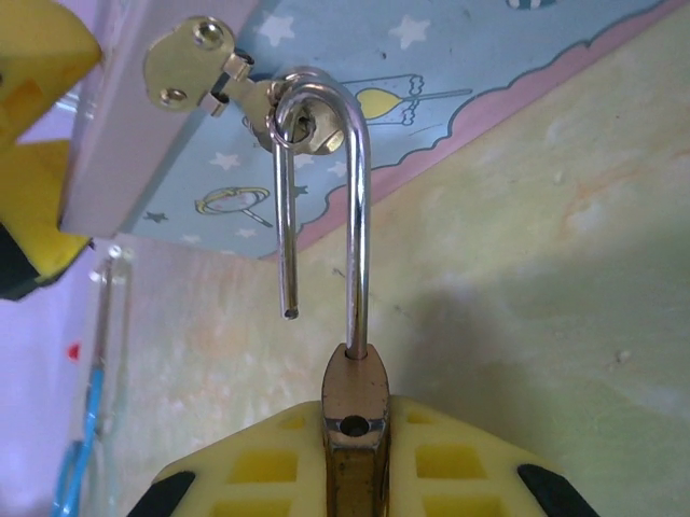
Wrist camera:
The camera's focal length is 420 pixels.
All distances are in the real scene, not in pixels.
(1) Distance, the spot at pixel (562, 223) to the spot at pixel (475, 38)? No need to be exact.
Solution: ~4 centimetres
(2) From where this photo was taken, how far away is the spot at pixel (475, 38)? No need to be exact.
Solution: The spot at pixel (475, 38) sits about 8 centimetres away.
(3) which is deeper the spot at pixel (139, 214) or the spot at pixel (529, 287)
Solution: Probably the spot at pixel (139, 214).
(4) Estimate depth: the spot at pixel (548, 141). No need to be exact.
Solution: It's roughly 9 centimetres from the lens.
(5) Using depth, how far is the spot at pixel (468, 388) from the spot at pixel (139, 214)? No need to be exact.
Solution: Estimated: 11 centimetres.
(6) Checking: how far is the spot at pixel (562, 223) from my camera right now? No need to be exact.
Solution: Roughly 8 centimetres from the viewpoint.
(7) Estimate depth: the spot at pixel (468, 388). No need to be exact.
Solution: Its depth is about 9 centimetres.
(8) i need the depth for the spot at pixel (27, 103)
No need to be exact.
Solution: Somewhere near 10 centimetres.
